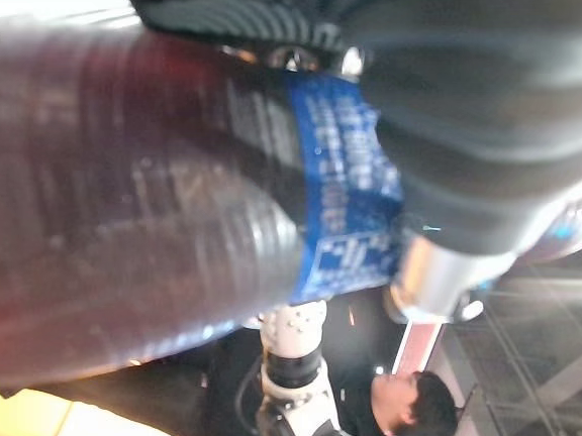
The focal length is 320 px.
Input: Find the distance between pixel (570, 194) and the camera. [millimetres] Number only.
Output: 50
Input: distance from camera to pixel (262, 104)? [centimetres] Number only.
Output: 6.8
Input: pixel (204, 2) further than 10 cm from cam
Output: no
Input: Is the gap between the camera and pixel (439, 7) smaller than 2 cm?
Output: no
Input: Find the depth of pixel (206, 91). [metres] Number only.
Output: 0.065
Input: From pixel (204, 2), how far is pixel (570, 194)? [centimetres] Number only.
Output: 7.2
